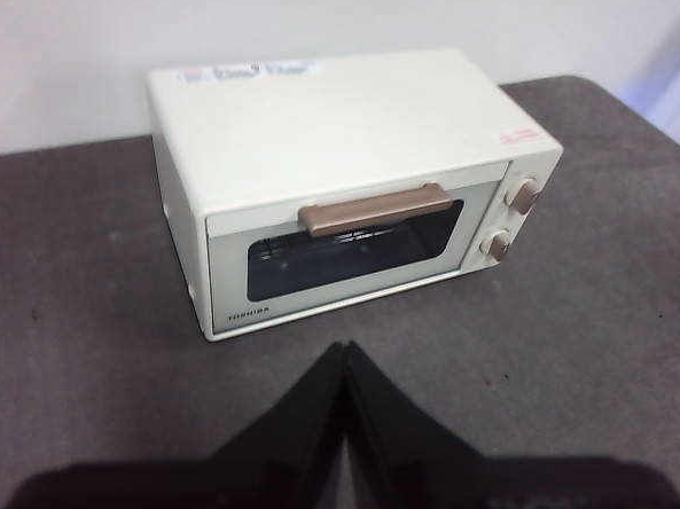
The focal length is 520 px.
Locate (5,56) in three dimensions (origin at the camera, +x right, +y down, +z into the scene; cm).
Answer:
(-38.3, -22.7, 59.9)

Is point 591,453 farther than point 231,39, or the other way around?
point 231,39

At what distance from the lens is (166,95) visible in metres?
0.48

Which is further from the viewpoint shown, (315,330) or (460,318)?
(460,318)

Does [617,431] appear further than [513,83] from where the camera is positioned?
No

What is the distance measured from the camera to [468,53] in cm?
90.7

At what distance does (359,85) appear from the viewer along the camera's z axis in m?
0.54

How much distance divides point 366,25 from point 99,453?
0.66 meters

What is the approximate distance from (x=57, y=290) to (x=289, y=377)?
0.27m

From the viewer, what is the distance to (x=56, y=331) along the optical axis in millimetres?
531

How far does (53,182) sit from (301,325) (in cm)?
37.5

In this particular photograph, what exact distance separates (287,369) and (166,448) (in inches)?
5.25

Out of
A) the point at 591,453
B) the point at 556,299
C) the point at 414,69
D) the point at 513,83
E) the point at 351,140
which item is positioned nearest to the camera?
the point at 351,140

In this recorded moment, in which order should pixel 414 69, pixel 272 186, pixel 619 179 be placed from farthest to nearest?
pixel 619 179 > pixel 414 69 > pixel 272 186

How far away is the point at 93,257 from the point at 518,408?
49.7cm

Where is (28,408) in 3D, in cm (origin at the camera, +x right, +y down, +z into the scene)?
(-28.1, 13.9, 47.4)

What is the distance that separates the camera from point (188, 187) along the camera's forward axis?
0.40 metres

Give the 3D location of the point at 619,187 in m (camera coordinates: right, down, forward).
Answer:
(0.449, -0.108, 0.837)

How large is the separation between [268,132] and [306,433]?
0.41m

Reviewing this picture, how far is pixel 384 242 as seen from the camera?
55.3 cm

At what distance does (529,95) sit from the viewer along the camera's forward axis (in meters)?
1.00

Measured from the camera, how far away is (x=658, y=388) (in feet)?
1.93

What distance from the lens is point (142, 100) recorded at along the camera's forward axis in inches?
27.95
